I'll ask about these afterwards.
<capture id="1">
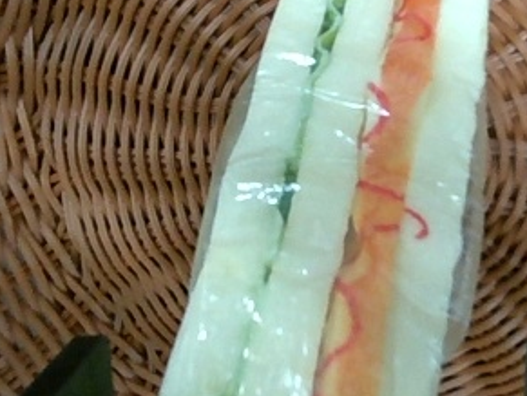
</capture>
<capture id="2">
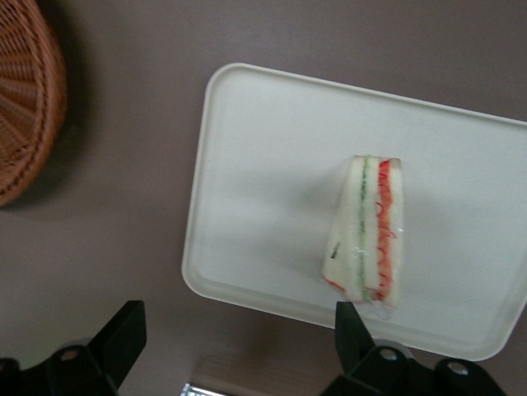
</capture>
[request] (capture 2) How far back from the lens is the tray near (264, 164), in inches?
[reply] 13.5 inches
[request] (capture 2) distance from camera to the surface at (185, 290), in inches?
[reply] 15.8 inches
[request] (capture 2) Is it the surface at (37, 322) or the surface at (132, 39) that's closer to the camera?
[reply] The surface at (132, 39)
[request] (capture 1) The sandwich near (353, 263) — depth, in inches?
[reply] 5.3 inches
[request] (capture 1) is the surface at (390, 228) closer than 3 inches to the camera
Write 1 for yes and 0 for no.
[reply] 0
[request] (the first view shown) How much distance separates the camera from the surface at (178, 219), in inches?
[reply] 9.4 inches
